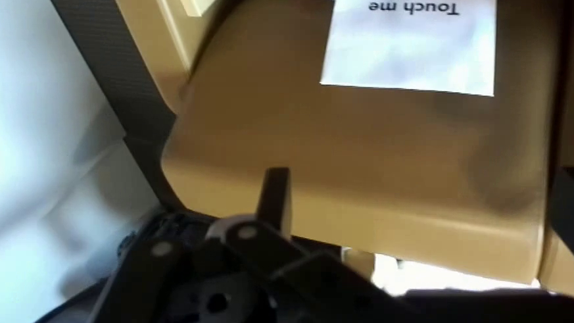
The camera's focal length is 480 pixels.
Question: What's the difference between how far the surface at (73, 120) is and how far the surface at (423, 177) is from the camera?
A: 726 millimeters B: 1872 millimeters C: 1166 millimeters
Answer: B

Question: Which of the surface at (564, 203) or the surface at (101, 72) is the shorter distance from the camera?
A: the surface at (564, 203) B: the surface at (101, 72)
Answer: A

Question: Quick one: the surface at (24, 64) or the surface at (405, 18), which is farther out from the camera?
A: the surface at (24, 64) B: the surface at (405, 18)
Answer: A

Question: How far does the camera sit from the surface at (334, 1)?
A: 465 millimeters B: 280 millimeters C: 772 millimeters D: 1283 millimeters
Answer: C

